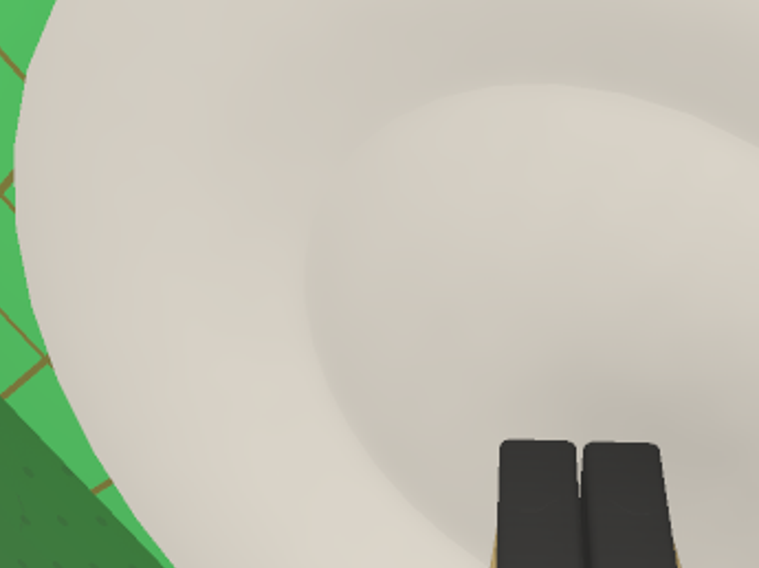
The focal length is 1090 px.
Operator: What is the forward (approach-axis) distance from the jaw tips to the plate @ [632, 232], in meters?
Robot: 0.013 m along the approach axis.
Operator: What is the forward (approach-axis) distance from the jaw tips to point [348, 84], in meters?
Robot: 0.025 m along the approach axis.
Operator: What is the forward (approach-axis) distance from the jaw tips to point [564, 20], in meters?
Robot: 0.011 m along the approach axis.
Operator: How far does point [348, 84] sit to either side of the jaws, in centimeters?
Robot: Around 2.9 cm to the left.
